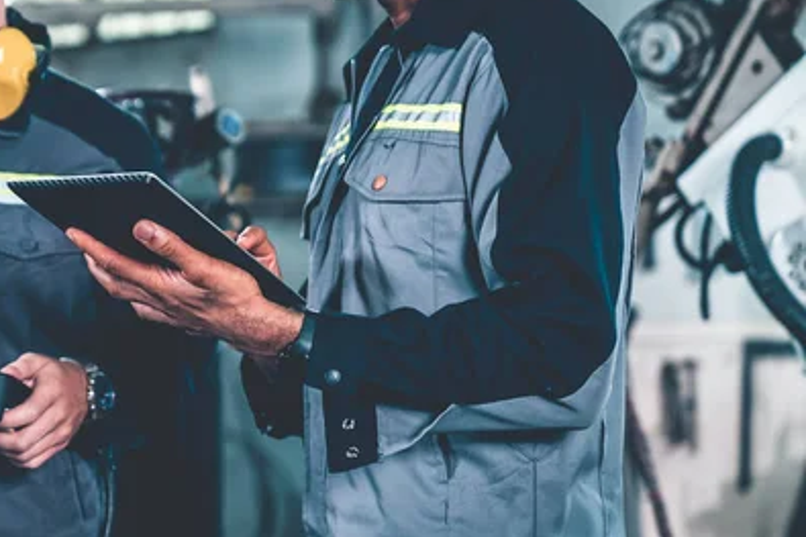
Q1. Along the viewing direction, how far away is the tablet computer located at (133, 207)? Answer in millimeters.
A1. about 1517 mm

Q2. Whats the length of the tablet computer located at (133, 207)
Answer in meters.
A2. about 0.243 m

